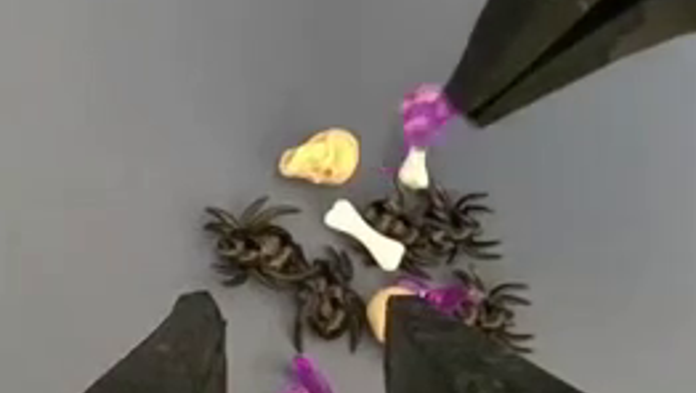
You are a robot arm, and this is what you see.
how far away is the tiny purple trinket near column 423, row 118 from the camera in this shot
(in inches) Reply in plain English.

The range from the camera to the tiny purple trinket near column 423, row 118 is 11.2 inches.

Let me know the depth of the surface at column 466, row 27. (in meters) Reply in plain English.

From the lens, the surface at column 466, row 27 is about 0.315 meters away.

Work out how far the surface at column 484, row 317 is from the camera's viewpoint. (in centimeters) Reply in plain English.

Seen from the camera, the surface at column 484, row 317 lies at a depth of 26.9 centimeters.

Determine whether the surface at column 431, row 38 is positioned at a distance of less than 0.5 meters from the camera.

Yes

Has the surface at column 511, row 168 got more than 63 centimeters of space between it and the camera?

No

